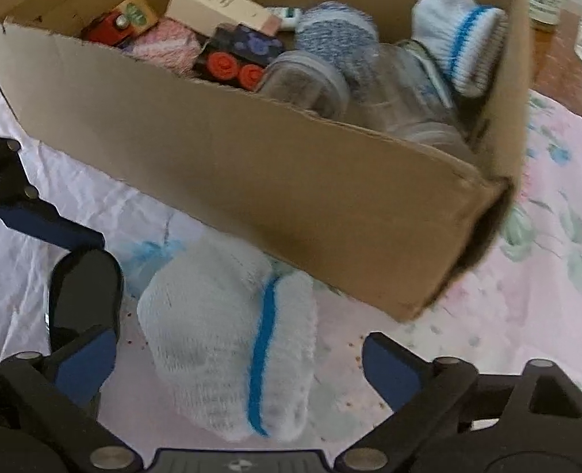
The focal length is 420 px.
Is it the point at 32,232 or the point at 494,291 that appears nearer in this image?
the point at 32,232

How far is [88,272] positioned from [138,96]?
91mm

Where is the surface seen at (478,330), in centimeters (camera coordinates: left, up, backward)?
(-9.2, -4.5, -19.2)

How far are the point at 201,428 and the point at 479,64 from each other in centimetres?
24.7

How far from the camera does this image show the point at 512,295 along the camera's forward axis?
0.664ft

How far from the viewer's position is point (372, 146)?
116 mm

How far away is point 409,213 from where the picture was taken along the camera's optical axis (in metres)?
0.131

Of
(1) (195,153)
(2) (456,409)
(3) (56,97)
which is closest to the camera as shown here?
(2) (456,409)

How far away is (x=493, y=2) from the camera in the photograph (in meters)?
0.235

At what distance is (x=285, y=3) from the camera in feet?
1.046

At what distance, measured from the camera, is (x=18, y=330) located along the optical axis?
0.184 meters

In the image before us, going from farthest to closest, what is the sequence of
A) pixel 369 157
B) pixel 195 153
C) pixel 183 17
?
1. pixel 183 17
2. pixel 195 153
3. pixel 369 157

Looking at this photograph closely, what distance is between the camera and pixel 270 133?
131mm

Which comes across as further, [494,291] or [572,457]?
[494,291]

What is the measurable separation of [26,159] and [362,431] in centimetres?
26.1

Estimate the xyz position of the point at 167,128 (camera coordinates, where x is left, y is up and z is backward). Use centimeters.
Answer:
(4.7, 4.2, -15.7)

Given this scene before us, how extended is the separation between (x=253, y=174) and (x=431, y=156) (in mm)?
69

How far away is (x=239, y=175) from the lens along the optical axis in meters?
0.160

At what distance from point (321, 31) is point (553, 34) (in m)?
0.299

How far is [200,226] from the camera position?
0.719 ft

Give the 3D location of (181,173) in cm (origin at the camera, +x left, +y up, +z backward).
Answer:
(4.8, 2.8, -18.4)

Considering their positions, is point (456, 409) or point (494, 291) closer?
point (456, 409)

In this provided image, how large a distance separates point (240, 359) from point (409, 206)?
0.071 m
